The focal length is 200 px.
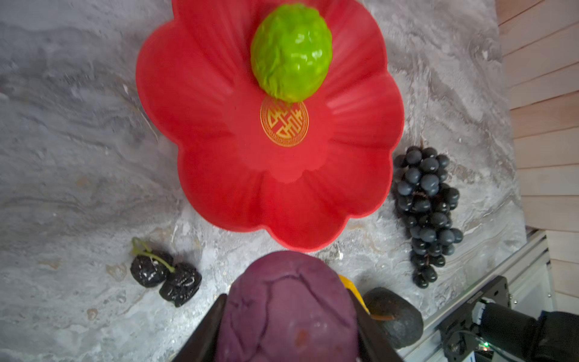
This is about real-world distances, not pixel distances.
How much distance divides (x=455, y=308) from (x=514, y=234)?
234mm

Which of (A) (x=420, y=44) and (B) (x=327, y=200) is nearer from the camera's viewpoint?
(B) (x=327, y=200)

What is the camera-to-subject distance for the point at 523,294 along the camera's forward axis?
43.1 centimetres

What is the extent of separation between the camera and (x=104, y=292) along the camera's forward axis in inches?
6.62

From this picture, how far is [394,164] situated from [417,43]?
194mm

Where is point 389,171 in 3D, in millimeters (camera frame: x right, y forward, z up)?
(117, 224, 16)

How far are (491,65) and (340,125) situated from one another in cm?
41.5

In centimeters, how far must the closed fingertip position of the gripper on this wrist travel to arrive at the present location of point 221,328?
3.5

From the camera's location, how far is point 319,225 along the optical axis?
200 millimetres

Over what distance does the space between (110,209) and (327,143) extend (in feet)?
0.738

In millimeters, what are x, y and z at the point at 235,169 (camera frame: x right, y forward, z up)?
(-48, 202, 15)

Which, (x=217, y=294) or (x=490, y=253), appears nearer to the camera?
(x=217, y=294)

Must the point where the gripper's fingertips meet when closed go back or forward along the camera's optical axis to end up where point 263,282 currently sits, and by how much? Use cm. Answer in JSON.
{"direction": "back", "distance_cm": 2.5}

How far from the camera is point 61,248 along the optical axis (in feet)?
0.521

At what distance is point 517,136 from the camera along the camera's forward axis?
480 mm

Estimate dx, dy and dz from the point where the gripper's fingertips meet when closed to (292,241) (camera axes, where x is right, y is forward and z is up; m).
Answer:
(0.009, 0.085, 0.005)

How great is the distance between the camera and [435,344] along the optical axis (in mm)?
326

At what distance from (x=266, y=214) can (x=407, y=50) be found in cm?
33.2

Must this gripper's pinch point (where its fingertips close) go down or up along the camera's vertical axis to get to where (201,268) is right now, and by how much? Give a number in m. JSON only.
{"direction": "down", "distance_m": 0.023}

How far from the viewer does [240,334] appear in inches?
2.42

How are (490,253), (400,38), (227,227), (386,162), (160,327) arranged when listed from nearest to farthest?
(227,227)
(160,327)
(386,162)
(400,38)
(490,253)

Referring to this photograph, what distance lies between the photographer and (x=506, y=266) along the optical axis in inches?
16.31

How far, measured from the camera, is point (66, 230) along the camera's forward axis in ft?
0.526

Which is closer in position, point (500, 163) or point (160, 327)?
point (160, 327)

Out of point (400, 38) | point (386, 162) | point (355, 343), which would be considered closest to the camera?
point (355, 343)

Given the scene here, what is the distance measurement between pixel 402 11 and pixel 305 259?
40.7 cm

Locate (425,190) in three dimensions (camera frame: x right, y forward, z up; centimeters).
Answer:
(18.5, 26.5, -0.5)
